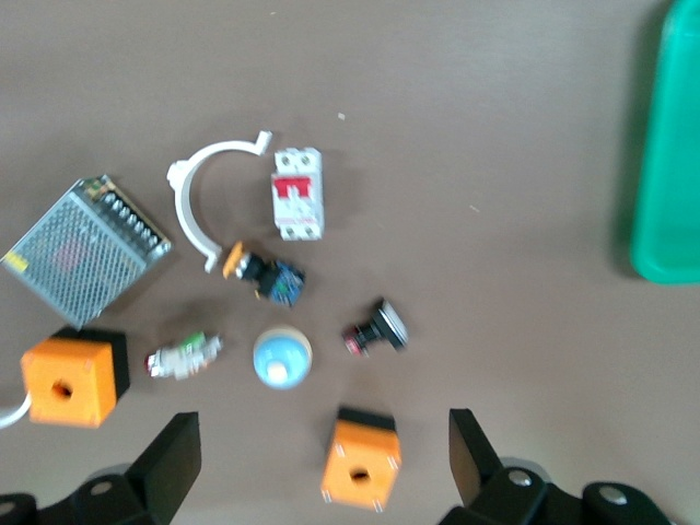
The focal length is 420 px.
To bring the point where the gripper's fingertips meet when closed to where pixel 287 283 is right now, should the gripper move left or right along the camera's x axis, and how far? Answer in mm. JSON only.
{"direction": "left", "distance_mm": 55}

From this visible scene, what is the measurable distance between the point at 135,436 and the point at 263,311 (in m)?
0.25

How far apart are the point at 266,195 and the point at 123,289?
0.17m

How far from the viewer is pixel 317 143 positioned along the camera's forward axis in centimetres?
40.8

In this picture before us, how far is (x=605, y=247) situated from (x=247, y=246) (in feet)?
1.21

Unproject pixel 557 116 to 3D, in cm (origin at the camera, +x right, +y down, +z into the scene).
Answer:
(19.1, -13.8, 39.2)

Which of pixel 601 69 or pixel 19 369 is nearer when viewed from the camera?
pixel 601 69

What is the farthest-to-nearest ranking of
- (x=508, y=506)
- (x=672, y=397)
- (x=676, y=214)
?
(x=672, y=397) → (x=676, y=214) → (x=508, y=506)

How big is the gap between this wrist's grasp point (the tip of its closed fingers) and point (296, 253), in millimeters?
294

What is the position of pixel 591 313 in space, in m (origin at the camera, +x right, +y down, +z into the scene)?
(0.259, 0.053, 0.456)

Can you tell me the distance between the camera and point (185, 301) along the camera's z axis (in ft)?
1.53

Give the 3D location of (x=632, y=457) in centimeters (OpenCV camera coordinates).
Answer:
(34.6, 23.9, 51.8)

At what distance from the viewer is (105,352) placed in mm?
444

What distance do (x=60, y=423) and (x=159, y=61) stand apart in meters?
0.45

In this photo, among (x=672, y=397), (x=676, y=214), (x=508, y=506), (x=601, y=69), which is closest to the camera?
(x=508, y=506)

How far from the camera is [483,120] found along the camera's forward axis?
396 mm

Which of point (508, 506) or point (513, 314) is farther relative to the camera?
point (513, 314)

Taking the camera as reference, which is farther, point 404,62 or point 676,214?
point 676,214

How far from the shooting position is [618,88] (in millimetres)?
382

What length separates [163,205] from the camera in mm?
431

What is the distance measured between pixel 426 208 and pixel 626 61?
0.22 m

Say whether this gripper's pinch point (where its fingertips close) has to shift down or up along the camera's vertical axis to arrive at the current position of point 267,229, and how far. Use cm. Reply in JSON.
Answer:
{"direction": "up", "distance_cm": 9.6}

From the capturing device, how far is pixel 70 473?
0.55 meters

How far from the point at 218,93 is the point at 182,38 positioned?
5.5 centimetres

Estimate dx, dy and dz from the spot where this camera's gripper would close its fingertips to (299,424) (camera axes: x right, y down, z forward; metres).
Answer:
(-0.054, 0.137, 0.353)

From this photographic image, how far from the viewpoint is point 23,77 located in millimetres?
395

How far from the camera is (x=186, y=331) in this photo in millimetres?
479
